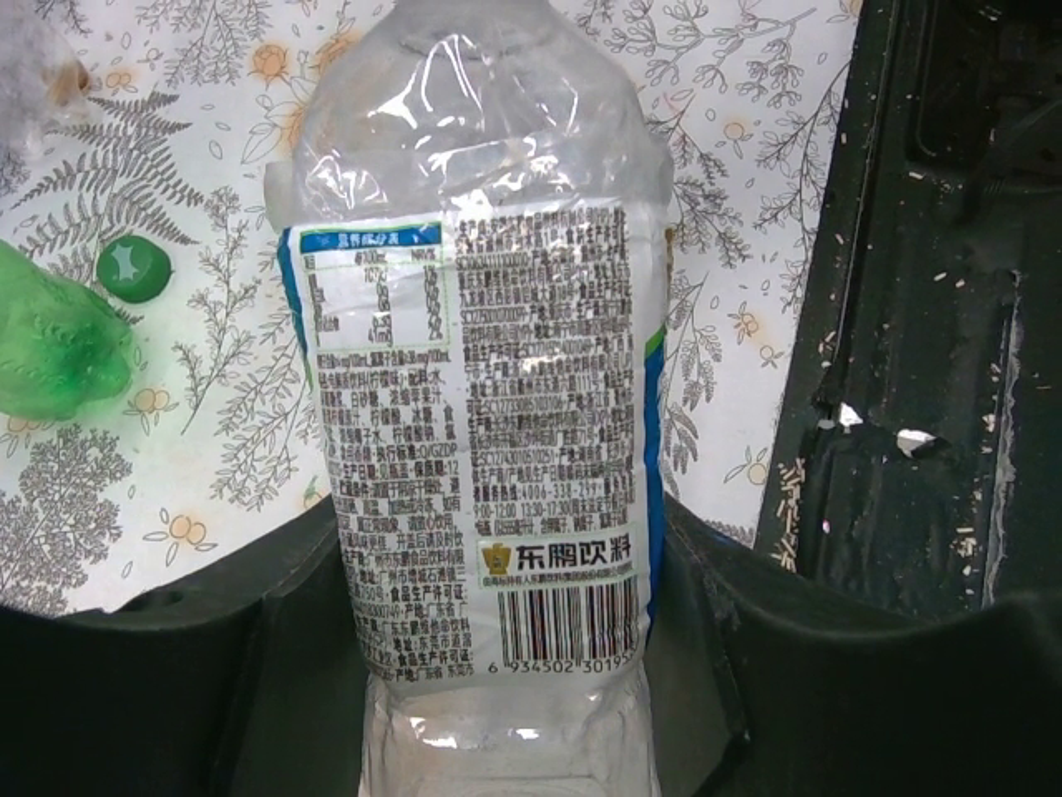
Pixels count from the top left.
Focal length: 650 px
Give the green bottle's coordinates in the camera frame, in centimeters, with axes x right, y down, z forward. (-17.7, -2.5, 25.1)
